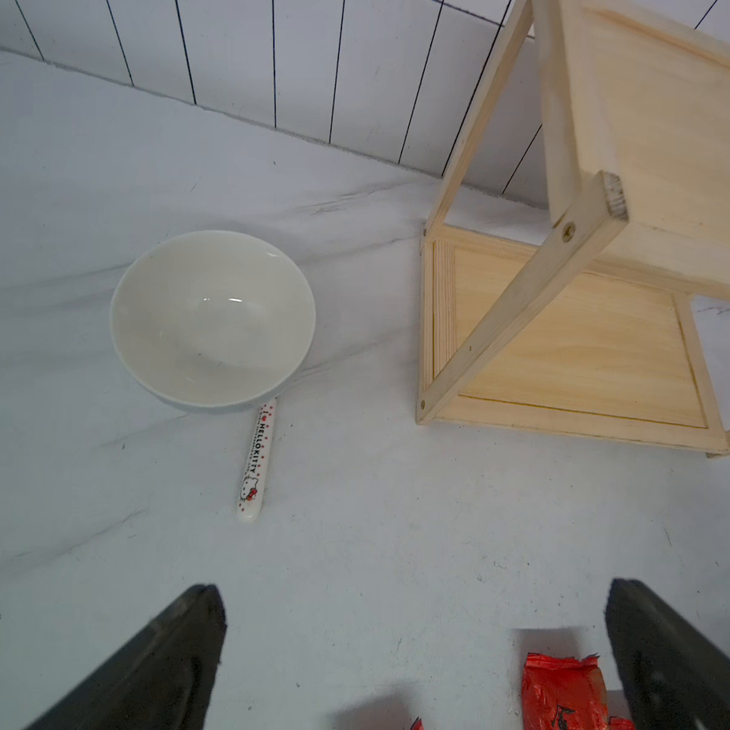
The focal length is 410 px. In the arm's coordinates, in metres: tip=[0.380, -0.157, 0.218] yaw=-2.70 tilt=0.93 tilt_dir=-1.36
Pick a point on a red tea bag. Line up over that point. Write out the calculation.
Red tea bag: pixel (563, 693)
Where the gripper would land: (313, 579)
Gap right in the image ≈ 0.161 m
Gap up in the image ≈ -0.063 m
Image right, in the arm's axes = (cos(yaw), sin(yaw)) = (cos(-2.70), sin(-2.70)) = (-0.904, -0.427)
Image up, in the arm's axes = (-sin(yaw), cos(yaw)) = (0.427, -0.904)
Move = gap right * image right + gap up * image up = 0.161 * (-0.904, -0.427) + (-0.063) * (0.427, -0.904) = (-0.172, -0.012) m
Target = tip + move = (0.380, -0.157) + (-0.172, -0.012) = (0.208, -0.169) m
Distance to move = sqrt((-0.172)^2 + (-0.012)^2) = 0.172 m
Lined up before moving (within 0.02 m)? 0.172 >= 0.02, so no
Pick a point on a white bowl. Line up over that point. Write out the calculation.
White bowl: pixel (214, 315)
Where the gripper would land: (313, 579)
Gap right in the image ≈ -0.091 m
Gap up in the image ≈ 0.169 m
Image right, in the arm's axes = (cos(yaw), sin(yaw)) = (cos(-2.70), sin(-2.70)) = (-0.904, -0.427)
Image up, in the arm's axes = (-sin(yaw), cos(yaw)) = (0.427, -0.904)
Move = gap right * image right + gap up * image up = -0.091 * (-0.904, -0.427) + 0.169 * (0.427, -0.904) = (0.154, -0.114) m
Target = tip + move = (0.380, -0.157) + (0.154, -0.114) = (0.534, -0.271) m
Distance to move = sqrt(0.154^2 + (-0.114)^2) = 0.192 m
Lined up before moving (within 0.02 m)? 0.192 >= 0.02, so no
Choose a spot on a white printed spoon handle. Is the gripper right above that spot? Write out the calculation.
White printed spoon handle: pixel (257, 462)
Where the gripper would land: (313, 579)
Gap right in the image ≈ -0.046 m
Gap up in the image ≈ 0.068 m
Image right, in the arm's axes = (cos(yaw), sin(yaw)) = (cos(-2.70), sin(-2.70)) = (-0.904, -0.427)
Image up, in the arm's axes = (-sin(yaw), cos(yaw)) = (0.427, -0.904)
Move = gap right * image right + gap up * image up = -0.046 * (-0.904, -0.427) + 0.068 * (0.427, -0.904) = (0.071, -0.042) m
Target = tip + move = (0.380, -0.157) + (0.071, -0.042) = (0.451, -0.199) m
Distance to move = sqrt(0.071^2 + (-0.042)^2) = 0.082 m
Lined up (within 0.02 m)? 0.082 >= 0.02, so no
